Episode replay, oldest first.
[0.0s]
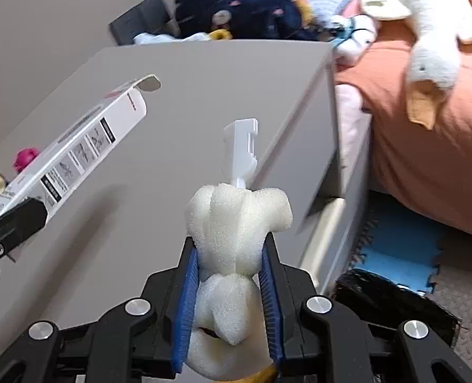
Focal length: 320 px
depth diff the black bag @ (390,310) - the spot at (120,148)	353 mm
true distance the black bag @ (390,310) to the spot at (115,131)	761 mm
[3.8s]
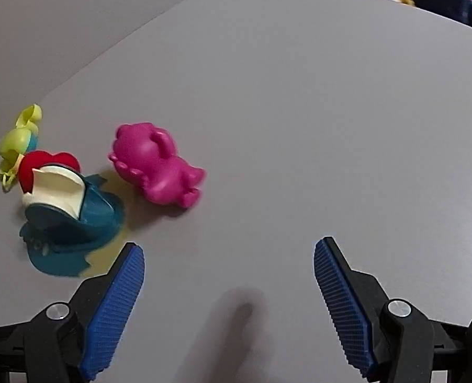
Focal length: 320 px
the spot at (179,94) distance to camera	263 mm
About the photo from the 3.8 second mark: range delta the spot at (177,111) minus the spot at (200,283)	83 mm
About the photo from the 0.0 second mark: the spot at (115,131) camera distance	203 mm
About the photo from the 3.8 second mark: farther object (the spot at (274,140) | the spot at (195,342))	the spot at (274,140)
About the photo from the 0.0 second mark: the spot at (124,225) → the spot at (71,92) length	372 mm
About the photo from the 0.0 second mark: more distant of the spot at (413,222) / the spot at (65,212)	the spot at (413,222)
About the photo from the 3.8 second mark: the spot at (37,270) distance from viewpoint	194 mm
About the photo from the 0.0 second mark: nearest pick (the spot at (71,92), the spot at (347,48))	the spot at (71,92)
